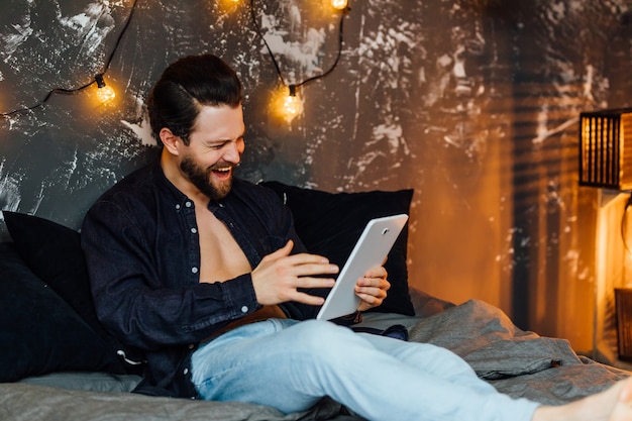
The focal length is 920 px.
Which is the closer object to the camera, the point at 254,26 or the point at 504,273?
the point at 254,26

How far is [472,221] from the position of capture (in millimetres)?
3488

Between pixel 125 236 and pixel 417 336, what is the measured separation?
803mm

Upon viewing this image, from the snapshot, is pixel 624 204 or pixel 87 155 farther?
pixel 624 204

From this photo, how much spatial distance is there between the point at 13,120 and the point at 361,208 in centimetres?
104

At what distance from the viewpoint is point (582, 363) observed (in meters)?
2.13

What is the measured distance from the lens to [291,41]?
3.01m

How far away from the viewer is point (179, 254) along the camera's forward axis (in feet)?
7.10

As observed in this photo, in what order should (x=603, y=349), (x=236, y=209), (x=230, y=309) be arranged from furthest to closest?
1. (x=603, y=349)
2. (x=236, y=209)
3. (x=230, y=309)

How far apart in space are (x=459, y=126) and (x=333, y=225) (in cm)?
88

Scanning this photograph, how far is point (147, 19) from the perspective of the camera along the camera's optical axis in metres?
2.71

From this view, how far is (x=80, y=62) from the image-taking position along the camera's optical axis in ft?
8.52

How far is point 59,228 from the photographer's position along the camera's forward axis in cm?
232

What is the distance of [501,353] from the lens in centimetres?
213

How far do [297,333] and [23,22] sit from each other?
130 cm

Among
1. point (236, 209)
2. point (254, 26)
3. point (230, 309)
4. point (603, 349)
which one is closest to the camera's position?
point (230, 309)

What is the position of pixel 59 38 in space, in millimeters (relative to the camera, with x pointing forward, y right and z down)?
(2559, -714, -477)

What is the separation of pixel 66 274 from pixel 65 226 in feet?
1.01

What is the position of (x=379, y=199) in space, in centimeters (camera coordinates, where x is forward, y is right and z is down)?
(284, 19, -3)

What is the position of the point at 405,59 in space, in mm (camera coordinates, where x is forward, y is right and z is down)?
(3256, 316, -536)

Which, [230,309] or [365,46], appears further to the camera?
[365,46]

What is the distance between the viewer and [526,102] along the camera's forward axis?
11.6 ft

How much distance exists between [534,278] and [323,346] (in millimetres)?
2164
